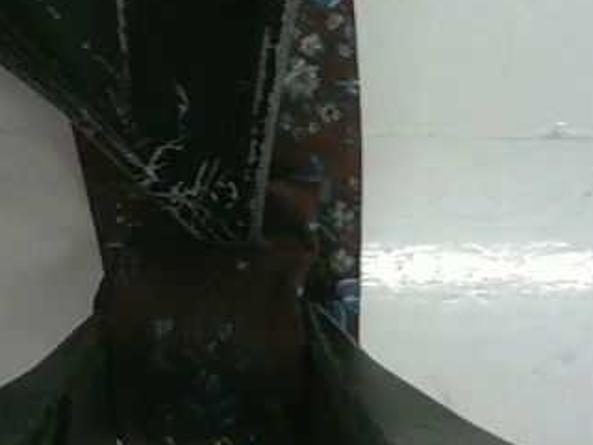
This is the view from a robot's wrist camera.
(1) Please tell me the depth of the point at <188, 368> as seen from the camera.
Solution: Roughly 130 mm.
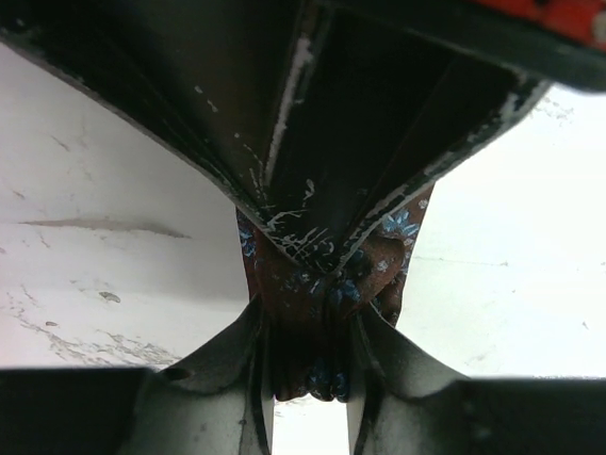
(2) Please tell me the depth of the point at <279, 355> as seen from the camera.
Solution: Roughly 117 mm.
